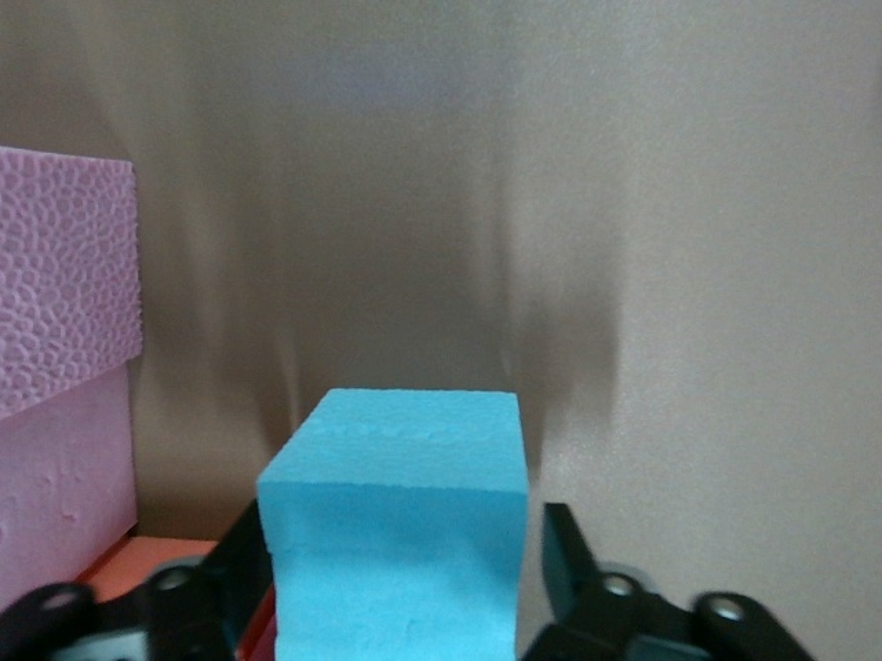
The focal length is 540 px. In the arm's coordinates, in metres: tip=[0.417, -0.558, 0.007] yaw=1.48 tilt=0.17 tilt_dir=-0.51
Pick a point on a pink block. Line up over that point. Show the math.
Pink block: at (62, 373)
Where the gripper would land: (411, 538)
Gap right in the picture ≈ -0.087 m
Gap up in the picture ≈ 0.059 m
Picture right, in the arm's axes = (cos(yaw), sin(yaw)) = (cos(1.48), sin(1.48)) = (0.091, 0.996)
Picture up, in the arm's axes = (-sin(yaw), cos(yaw)) = (-0.996, 0.091)
Move = gap right · picture right + gap up · picture up = -0.087 · (0.091, 0.996) + 0.059 · (-0.996, 0.091) = (-0.067, -0.081) m
Goal = tip + move = (0.417, -0.558) + (-0.067, -0.081) = (0.350, -0.639) m
Length of the move = √((-0.067)² + (-0.081)²) = 0.105 m
Already lined up (within 0.02 m)? 0.105 ≥ 0.02, so no
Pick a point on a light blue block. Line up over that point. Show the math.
Light blue block: at (400, 523)
Where the gripper would land: (411, 538)
Gap right in the picture ≈ 0.005 m, ignoring height (the point only appears left of the landing spot because of the viewpoint)
Gap up in the picture ≈ 0.034 m
Picture right, in the arm's axes = (cos(yaw), sin(yaw)) = (cos(1.48), sin(1.48)) = (0.091, 0.996)
Picture up, in the arm's axes = (-sin(yaw), cos(yaw)) = (-0.996, 0.091)
Move = gap right · picture right + gap up · picture up = 0.005 · (0.091, 0.996) + 0.034 · (-0.996, 0.091) = (-0.033, 0.008) m
Goal = tip + move = (0.417, -0.558) + (-0.033, 0.008) = (0.384, -0.550) m
Length of the move = √((-0.033)² + 0.008²) = 0.034 m
Already lined up (within 0.02 m)? 0.034 ≥ 0.02, so no
